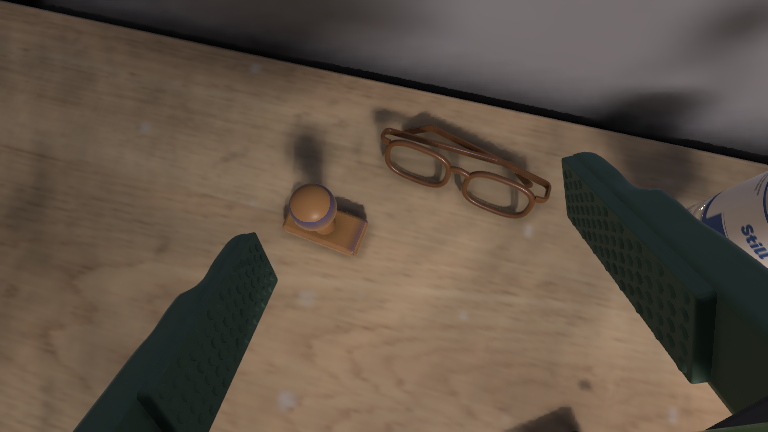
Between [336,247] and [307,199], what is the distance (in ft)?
0.214

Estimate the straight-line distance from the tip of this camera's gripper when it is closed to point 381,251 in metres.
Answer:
0.193

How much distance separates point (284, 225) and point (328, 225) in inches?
1.55

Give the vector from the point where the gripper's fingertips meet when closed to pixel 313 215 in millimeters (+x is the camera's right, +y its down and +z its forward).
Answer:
(-53, -3, 125)

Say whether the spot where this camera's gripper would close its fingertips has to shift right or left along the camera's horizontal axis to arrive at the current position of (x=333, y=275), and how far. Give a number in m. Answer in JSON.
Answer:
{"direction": "left", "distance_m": 0.048}

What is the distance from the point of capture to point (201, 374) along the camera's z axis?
4.16 inches

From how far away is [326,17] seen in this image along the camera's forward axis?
0.349 m

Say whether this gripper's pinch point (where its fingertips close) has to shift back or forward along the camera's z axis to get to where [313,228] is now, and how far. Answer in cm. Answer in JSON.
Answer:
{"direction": "forward", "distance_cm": 13.2}

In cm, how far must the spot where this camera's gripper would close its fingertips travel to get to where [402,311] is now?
19.1

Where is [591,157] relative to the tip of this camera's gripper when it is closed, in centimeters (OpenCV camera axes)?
(5.4, -2.0, -2.1)

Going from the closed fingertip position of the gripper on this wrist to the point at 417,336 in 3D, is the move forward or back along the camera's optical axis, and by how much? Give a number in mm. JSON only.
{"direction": "forward", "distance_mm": 172}

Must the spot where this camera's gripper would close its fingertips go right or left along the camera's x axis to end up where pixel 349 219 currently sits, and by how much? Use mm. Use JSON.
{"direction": "left", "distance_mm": 35}

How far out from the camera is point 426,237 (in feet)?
1.110

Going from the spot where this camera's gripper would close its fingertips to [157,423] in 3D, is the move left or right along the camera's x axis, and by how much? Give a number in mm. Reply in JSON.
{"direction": "left", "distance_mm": 57}

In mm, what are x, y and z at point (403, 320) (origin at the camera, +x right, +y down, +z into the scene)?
(15, 79, 322)

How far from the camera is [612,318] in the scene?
12.45 inches

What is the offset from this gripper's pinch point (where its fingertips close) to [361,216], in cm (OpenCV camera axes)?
(-2.6, -0.3, 19.9)

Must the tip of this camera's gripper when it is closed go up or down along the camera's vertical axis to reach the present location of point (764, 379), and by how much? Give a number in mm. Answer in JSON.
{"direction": "down", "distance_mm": 21}

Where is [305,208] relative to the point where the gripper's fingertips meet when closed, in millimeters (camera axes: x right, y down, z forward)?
(-58, -8, 124)

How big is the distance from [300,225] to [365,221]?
6.4cm
